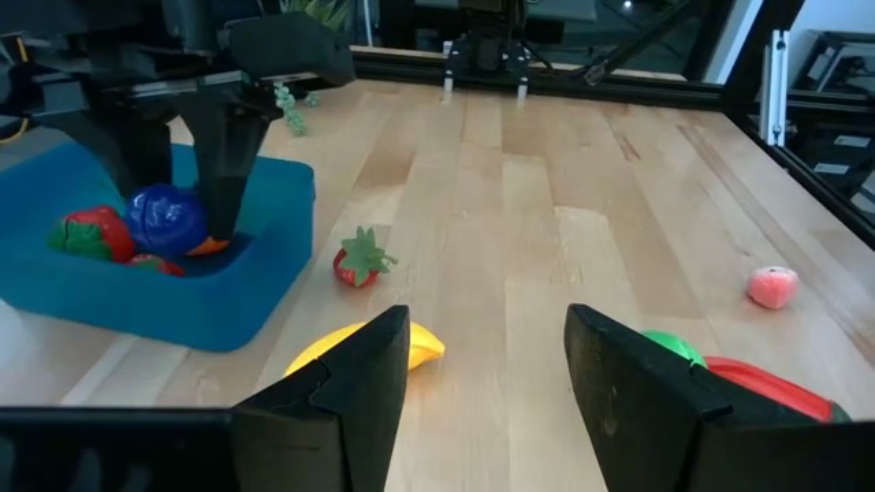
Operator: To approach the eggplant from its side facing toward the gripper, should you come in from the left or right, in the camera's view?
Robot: right
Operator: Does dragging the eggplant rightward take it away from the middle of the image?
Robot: no
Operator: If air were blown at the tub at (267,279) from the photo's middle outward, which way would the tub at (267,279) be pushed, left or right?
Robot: left
